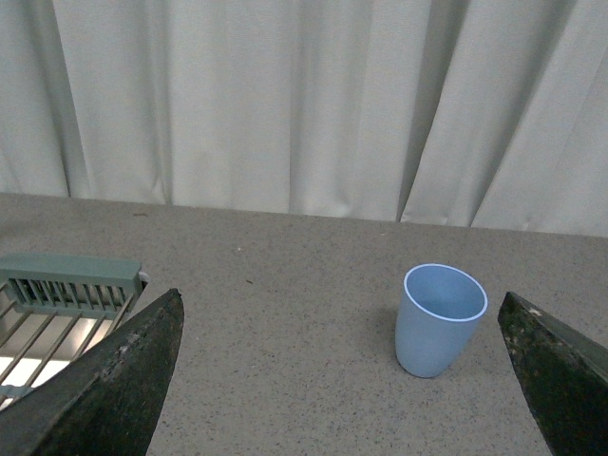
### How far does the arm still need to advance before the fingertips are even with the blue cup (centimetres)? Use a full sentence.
To be level with the blue cup, the gripper must still advance 24.3 cm.

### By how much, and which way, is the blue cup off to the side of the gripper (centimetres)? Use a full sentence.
Relative to the jaws, the side-to-side position of the blue cup is 14.5 cm to the right.

